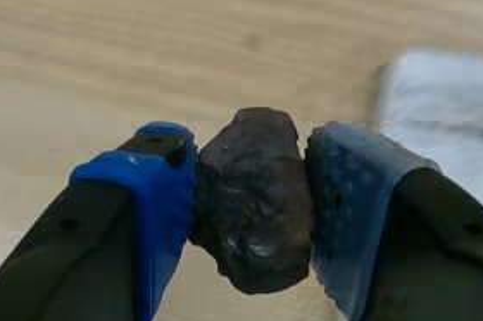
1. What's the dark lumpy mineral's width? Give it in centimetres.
2.2 cm
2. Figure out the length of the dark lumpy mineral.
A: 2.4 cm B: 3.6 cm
B
